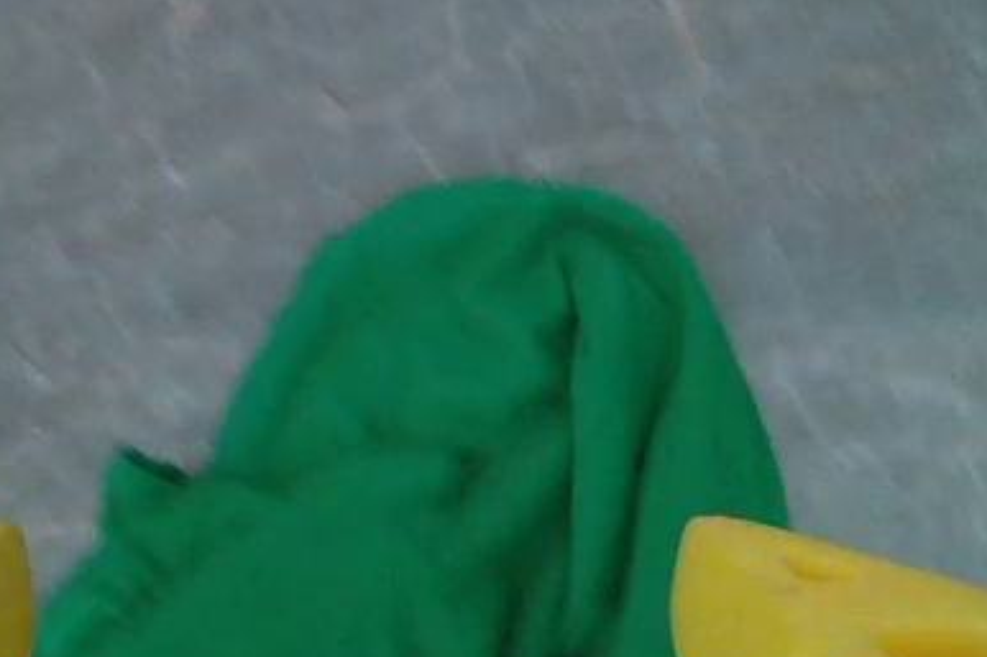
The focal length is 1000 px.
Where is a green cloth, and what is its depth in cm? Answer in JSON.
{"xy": [397, 607], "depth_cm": 23.7}
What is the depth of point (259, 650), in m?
0.24
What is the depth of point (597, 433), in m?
0.24
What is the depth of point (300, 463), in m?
0.28
